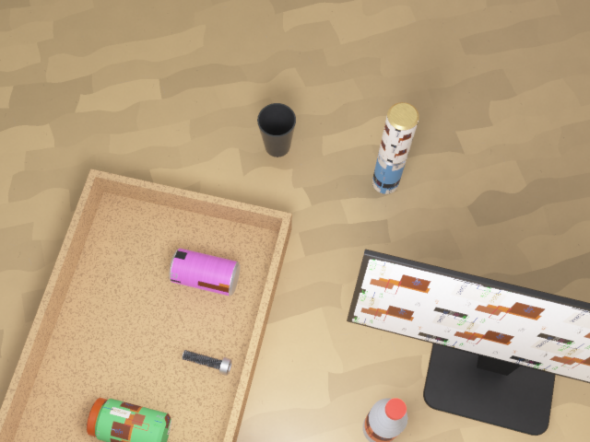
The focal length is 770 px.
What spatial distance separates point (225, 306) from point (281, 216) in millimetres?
199

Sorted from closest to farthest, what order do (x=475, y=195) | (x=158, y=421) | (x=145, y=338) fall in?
(x=158, y=421), (x=145, y=338), (x=475, y=195)

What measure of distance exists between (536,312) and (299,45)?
0.871 meters

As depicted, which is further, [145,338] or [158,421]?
[145,338]

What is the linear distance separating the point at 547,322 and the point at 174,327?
68.1cm

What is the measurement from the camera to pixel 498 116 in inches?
62.86

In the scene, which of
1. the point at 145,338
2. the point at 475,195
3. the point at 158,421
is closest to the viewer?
the point at 158,421

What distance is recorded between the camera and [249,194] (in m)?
1.528

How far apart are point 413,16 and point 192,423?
3.220ft

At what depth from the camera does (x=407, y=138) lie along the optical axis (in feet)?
4.323

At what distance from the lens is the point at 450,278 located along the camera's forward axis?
984 mm

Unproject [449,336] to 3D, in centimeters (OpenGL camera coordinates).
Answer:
(24.3, -18.2, -121.9)

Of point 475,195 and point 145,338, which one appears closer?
point 145,338

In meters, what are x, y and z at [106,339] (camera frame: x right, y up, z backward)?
(-0.351, -0.221, -1.412)

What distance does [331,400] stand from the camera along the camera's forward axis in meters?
1.376

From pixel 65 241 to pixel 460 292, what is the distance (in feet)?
2.473

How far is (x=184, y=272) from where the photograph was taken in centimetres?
139.8

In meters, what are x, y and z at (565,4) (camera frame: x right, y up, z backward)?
(0.591, 0.475, -1.703)

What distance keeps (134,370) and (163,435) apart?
0.150 metres

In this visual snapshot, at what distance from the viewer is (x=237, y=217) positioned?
58.23 inches

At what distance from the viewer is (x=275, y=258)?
1.398m

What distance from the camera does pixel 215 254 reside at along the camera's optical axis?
1.476m
